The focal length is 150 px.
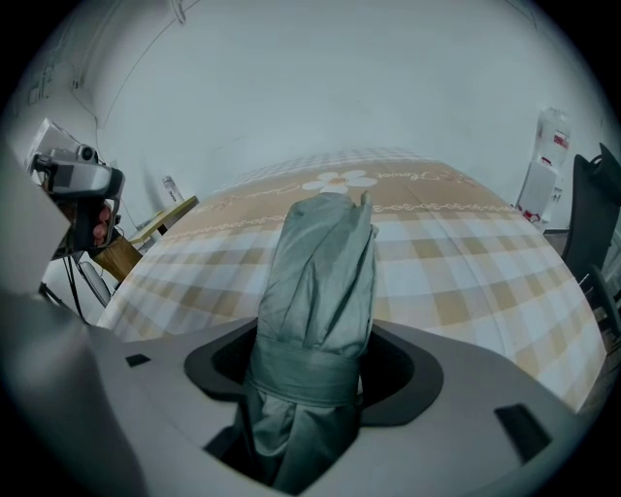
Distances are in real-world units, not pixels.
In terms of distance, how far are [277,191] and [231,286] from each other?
0.955ft

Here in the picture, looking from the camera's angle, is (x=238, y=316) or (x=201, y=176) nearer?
(x=238, y=316)

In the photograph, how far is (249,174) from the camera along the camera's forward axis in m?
0.72

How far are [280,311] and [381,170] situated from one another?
0.42 meters

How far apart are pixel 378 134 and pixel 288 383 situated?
0.96 metres

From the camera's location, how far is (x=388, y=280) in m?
0.13

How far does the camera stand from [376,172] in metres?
0.34

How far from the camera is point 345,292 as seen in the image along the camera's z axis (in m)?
0.09

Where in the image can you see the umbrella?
(319, 282)

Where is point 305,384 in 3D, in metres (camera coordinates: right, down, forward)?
(-0.002, 0.075, 0.063)

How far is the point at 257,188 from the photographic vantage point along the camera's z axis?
453 mm

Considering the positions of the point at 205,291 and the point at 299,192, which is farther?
the point at 299,192

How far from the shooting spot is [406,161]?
0.39 m

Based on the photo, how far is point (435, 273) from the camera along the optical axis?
0.12 m

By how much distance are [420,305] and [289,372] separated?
11.3cm

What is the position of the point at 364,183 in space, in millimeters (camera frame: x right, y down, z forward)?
(122, -142, 300)

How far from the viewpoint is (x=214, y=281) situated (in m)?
0.18
